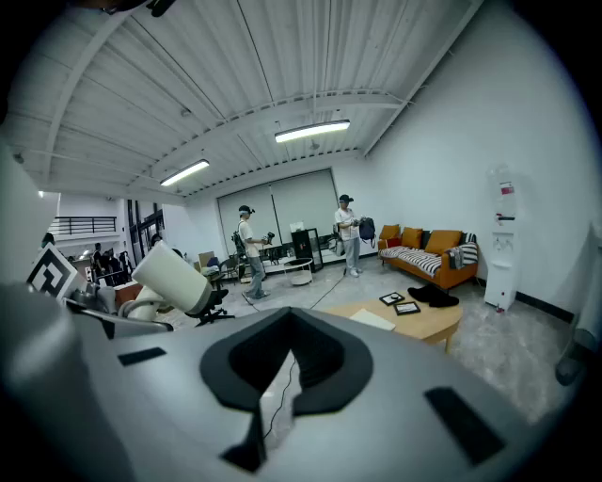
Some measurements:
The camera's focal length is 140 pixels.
Q1. How far off is pixel (353, 291) from whoever took this picture?
A1. 1.95 m

Q2. How far off is pixel (257, 137) from pixel (353, 291)?
A2. 2.90 m

Q3. Roughly how far is pixel (258, 122) from pixel (237, 223) in the actual scene?
A3. 2.68 m

